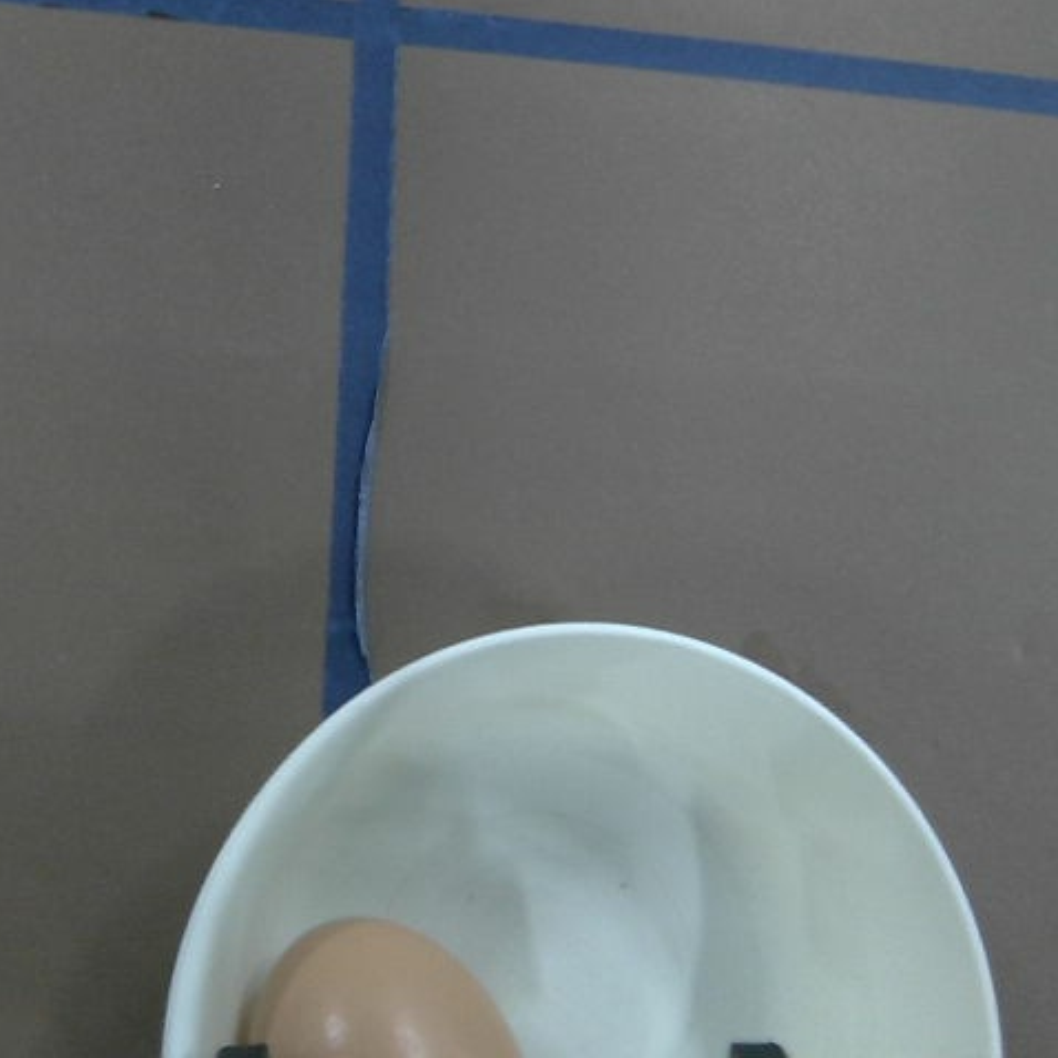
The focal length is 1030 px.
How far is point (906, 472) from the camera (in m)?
0.22
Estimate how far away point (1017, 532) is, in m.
0.22
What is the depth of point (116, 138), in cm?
21.7
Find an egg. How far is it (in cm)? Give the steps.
Location: (364, 990)
Edges: (264, 988), (483, 988)
Apparent size = 483 - 264 = 219 px
Real size ≈ 3.7 cm
Depth = focal length · real size / apparent size = 1030 · 3.7 / 219 = 17.4 cm
